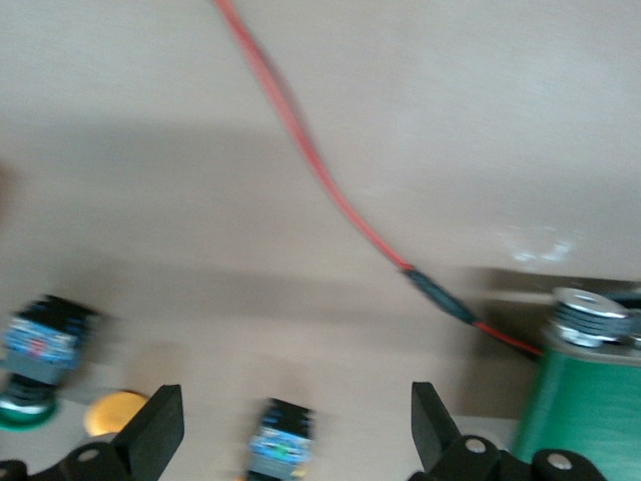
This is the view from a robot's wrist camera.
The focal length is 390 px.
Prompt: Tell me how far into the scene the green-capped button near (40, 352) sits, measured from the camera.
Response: From the viewpoint of this photo, the green-capped button near (40, 352) is 23.0cm away.

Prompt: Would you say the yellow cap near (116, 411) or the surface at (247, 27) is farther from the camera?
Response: Ranking the yellow cap near (116, 411) and the surface at (247, 27) by depth, the farther comes out as the yellow cap near (116, 411).

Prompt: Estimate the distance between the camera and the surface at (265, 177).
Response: The camera's distance to the surface at (265, 177) comes out to 22.6cm.

